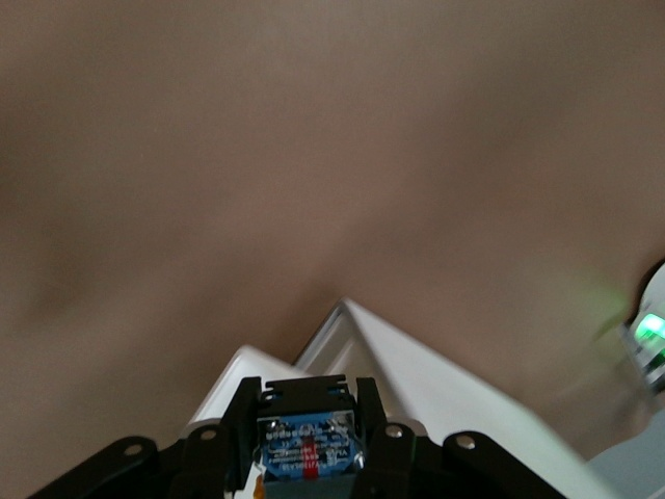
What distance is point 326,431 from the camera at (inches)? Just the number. 5.4
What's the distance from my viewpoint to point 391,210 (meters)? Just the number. 0.473
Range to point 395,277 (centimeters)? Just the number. 49.9
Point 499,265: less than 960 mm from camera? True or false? True
